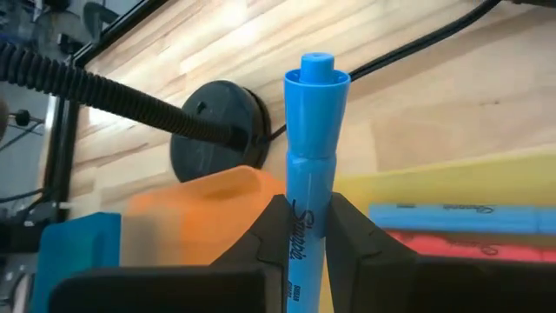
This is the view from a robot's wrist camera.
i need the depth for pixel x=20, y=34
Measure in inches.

136.7 inches

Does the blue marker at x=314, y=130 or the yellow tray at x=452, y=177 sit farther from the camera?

the yellow tray

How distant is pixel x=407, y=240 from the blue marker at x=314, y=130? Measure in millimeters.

153 millimeters

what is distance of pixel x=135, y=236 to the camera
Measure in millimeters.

301 millimeters

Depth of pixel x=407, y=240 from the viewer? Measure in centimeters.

19.4 centimeters

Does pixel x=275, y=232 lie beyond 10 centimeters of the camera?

nope

